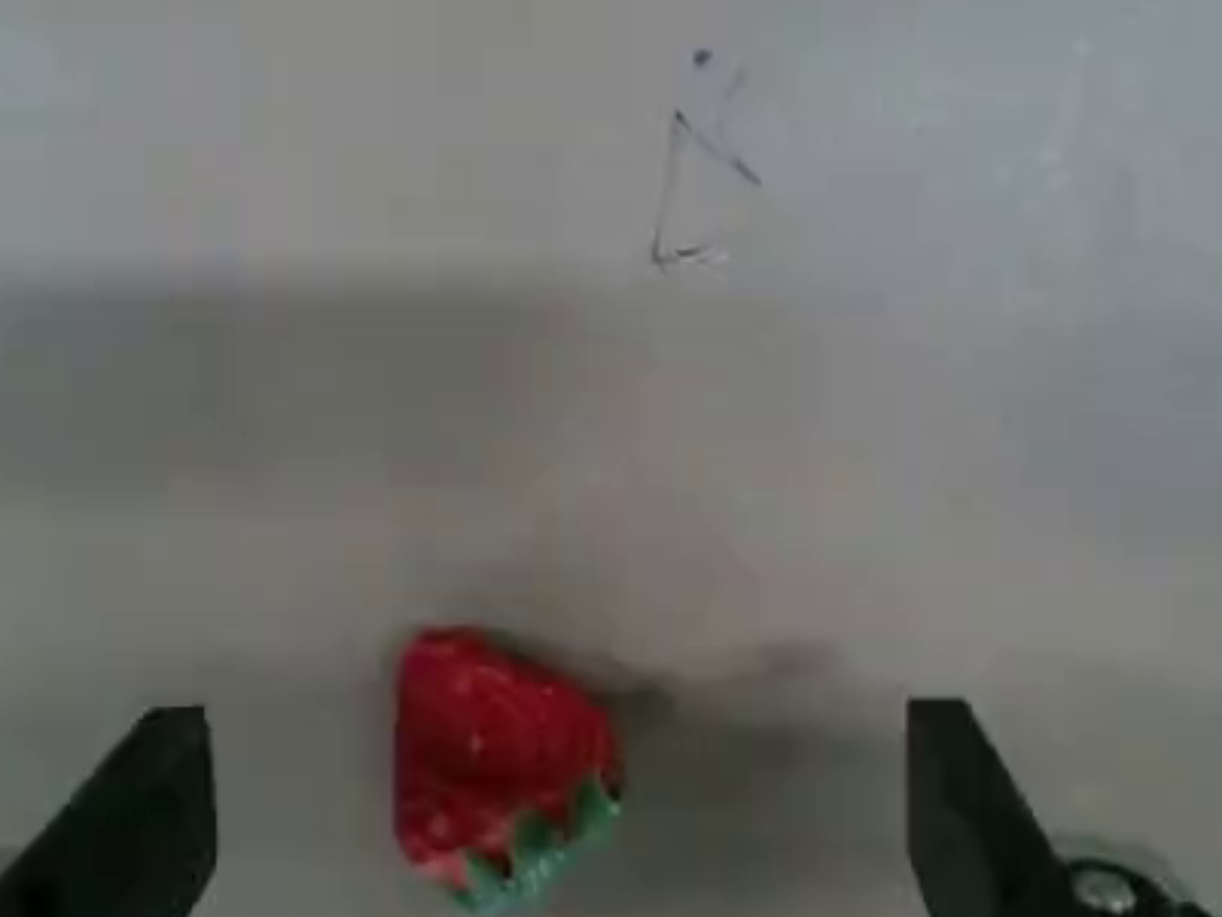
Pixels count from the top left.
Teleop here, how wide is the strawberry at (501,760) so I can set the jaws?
approx. 0.031m
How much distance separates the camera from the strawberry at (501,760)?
approx. 0.156m
